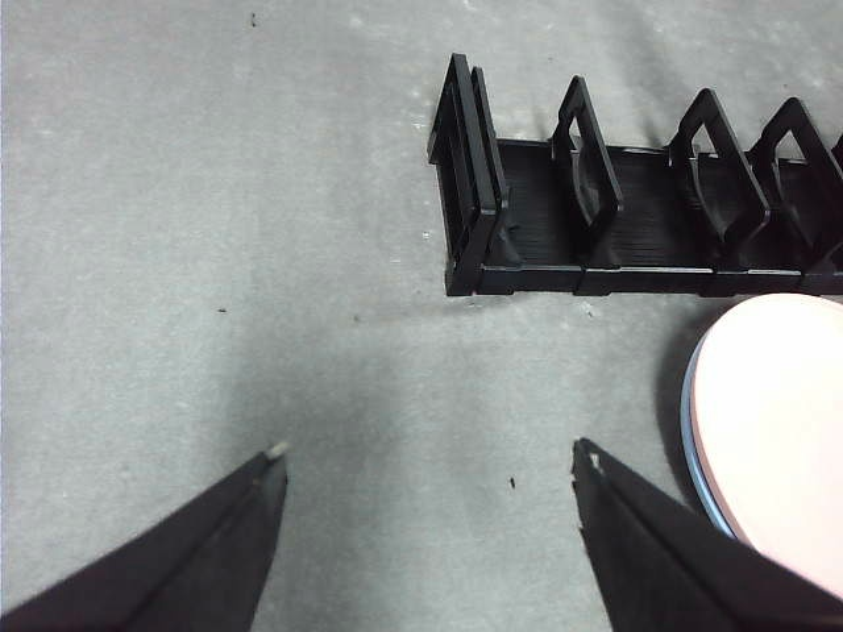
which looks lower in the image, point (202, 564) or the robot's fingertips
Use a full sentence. Point (202, 564) is lower in the image.
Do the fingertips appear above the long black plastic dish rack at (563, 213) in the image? No.
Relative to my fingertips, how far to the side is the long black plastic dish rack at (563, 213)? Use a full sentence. The TCP must translate sideways to align with the long black plastic dish rack at (563, 213), by 8.7 cm right.
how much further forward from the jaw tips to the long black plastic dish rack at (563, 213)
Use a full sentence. The gripper's remaining advance to be level with the long black plastic dish rack at (563, 213) is 29.5 cm.
